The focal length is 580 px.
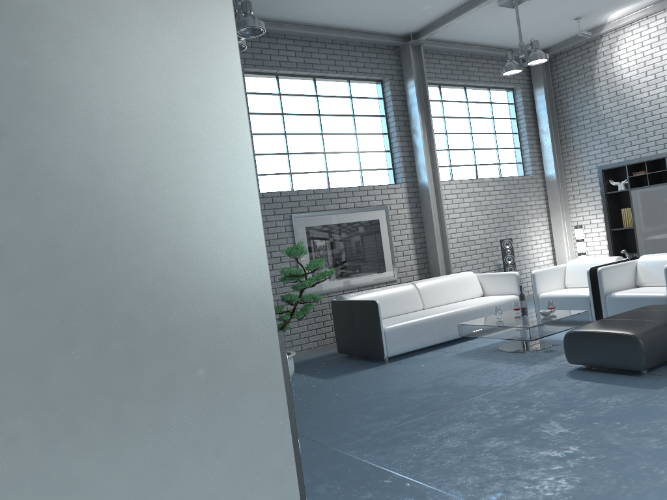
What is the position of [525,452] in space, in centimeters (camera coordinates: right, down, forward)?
(104, 110, 313)

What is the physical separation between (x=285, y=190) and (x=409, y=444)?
4307 millimetres

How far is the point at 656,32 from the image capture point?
8145mm

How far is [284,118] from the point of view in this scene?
7262mm

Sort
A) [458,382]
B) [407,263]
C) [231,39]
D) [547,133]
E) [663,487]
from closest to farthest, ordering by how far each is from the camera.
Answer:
[231,39] < [663,487] < [458,382] < [407,263] < [547,133]

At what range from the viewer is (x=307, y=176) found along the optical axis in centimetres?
738

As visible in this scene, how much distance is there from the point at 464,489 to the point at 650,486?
814 mm

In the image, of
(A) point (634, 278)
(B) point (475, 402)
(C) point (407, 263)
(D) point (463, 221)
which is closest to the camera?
(B) point (475, 402)

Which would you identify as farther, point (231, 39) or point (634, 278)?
point (634, 278)

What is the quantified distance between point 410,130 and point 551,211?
120 inches

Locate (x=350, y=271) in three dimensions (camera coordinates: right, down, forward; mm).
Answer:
(212, 270, 7379)

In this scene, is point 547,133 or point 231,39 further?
point 547,133

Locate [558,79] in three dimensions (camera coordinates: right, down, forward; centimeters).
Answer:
(370, -281, 949)

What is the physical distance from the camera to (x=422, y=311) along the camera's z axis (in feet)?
22.2

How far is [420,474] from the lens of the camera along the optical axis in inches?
119

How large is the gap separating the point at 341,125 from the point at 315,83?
64cm

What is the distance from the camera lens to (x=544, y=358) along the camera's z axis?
5221mm

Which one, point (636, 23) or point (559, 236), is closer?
point (636, 23)

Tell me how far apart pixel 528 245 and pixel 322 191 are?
3.95 metres

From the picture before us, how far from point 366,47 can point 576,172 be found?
414 cm

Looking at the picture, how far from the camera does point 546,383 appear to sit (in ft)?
14.5

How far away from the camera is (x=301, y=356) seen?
6.91m

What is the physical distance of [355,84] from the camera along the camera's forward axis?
7.91m
